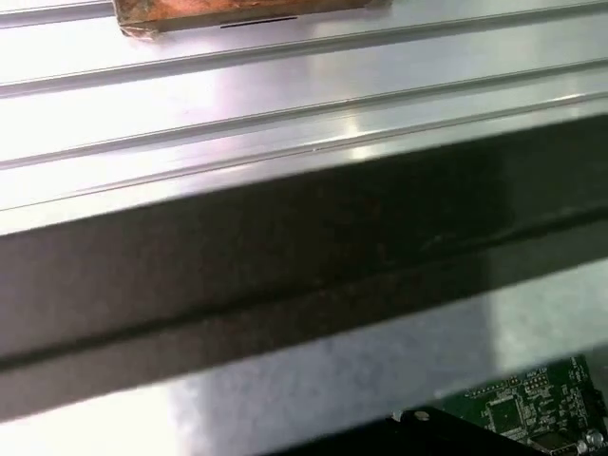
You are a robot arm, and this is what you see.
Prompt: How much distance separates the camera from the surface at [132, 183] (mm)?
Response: 199 mm

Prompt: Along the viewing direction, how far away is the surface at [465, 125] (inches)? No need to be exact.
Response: 9 in

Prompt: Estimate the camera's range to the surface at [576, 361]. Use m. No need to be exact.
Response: 0.19 m

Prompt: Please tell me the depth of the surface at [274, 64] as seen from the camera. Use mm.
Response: 214 mm

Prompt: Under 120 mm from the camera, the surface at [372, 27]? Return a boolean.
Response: False

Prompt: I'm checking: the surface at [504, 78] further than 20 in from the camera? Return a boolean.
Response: False

